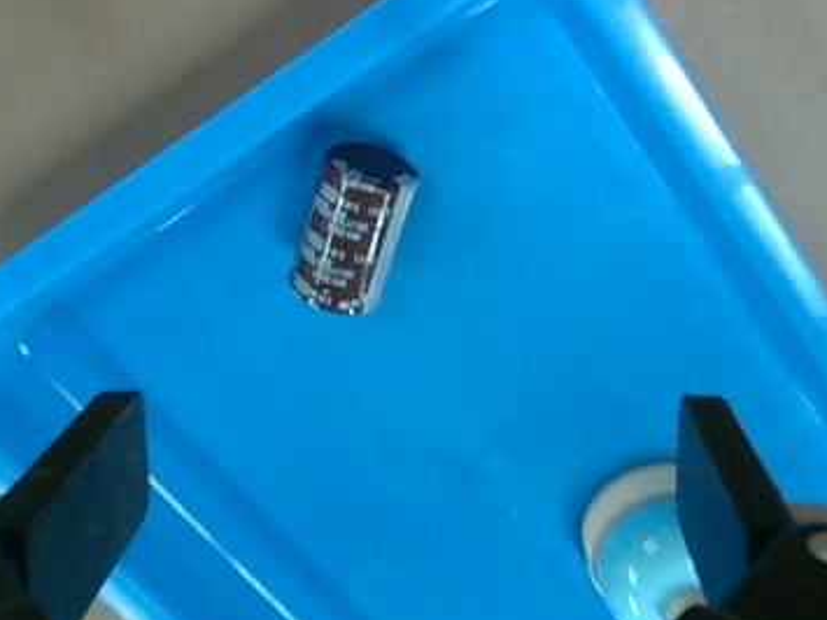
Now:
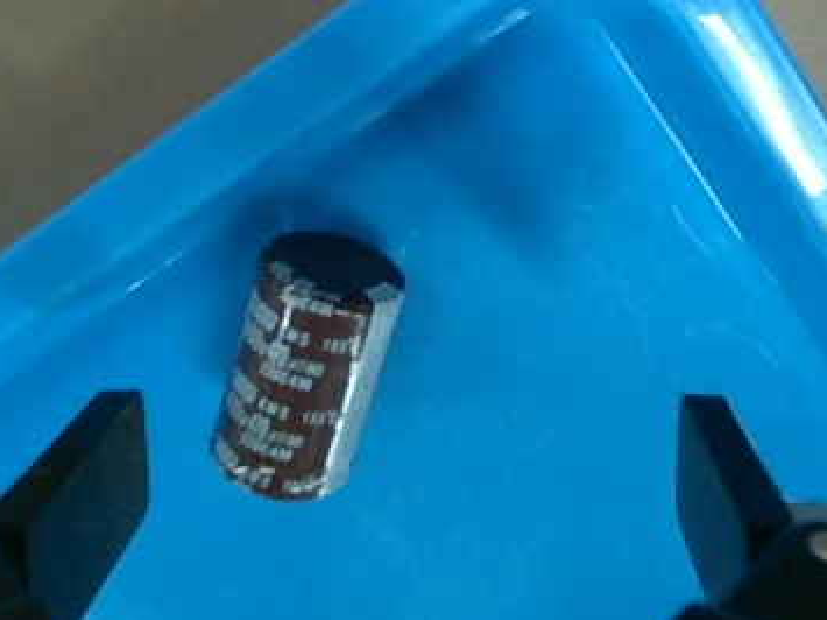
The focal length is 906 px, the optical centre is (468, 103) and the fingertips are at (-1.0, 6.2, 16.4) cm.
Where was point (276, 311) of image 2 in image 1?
[337, 189]
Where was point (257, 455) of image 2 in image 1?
[323, 284]
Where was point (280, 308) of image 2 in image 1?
[339, 188]
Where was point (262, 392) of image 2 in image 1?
[327, 242]
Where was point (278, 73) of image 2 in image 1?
[342, 41]
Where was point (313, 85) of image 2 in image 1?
[364, 48]
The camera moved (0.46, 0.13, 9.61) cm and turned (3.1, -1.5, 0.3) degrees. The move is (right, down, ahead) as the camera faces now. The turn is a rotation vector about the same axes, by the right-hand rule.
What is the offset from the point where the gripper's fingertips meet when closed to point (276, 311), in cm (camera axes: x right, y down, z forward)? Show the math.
Match in image 1: (337, 189)
Lens distortion: small
Without the rotation = (337, 189) rotated by (-3.1, 1.5, -0.3) degrees = (361, 239)
Parallax in x = 361 - 276 = 85 px
Pixels from centre = 361 - 468 = -107 px
Depth = (focal length * move right - pixels from centre * move ahead) / parallax = (906 * 0.46 - (-107) * 9.61) / 85 = (416.76 - (-1028.27)) / 85 = 1445.03 / 85 = 17.0 cm
Right of the camera = (x - centre x) * depth / focal length = (276 - 468) * 17.0 / 906 = -3.6 cm
Down from the camera = (y - centre y) * depth / focal length = (311 - 103) * 17.0 / 906 = 3.9 cm
Offset = (right, down, depth) - fingertips = (-3.6, 3.9, 17.0) - (-1.0, 6.2, 16.4) = (-2.6, -2.3, 0.6) cm
Between the fingers? no
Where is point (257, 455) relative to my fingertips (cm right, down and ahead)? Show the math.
Match in image 1: (323, 284)
Lens distortion: small
Without the rotation = (323, 284) rotated by (-3.1, 1.5, -0.3) degrees = (347, 335)
Parallax in y = 335 - 455 = -120 px
Pixels from centre = 335 - 103 = 232 px
Depth = (focal length * move down - pixels from centre * move ahead) / parallax = (906 * 0.13 - 232 * 9.61) / (-120) = (117.78 - 2229.52) / (-120) = -2111.74 / (-120) = 17.6 cm
Right of the camera = (x - centre x) * depth / focal length = (257 - 468) * 17.6 / 906 = -4.1 cm
Down from the camera = (y - centre y) * depth / focal length = (455 - 103) * 17.6 / 906 = 6.8 cm
Offset = (right, down, depth) - fingertips = (-4.1, 6.8, 17.6) - (-1.0, 6.2, 16.4) = (-3.1, 0.6, 1.2) cm
Between the fingers? maybe
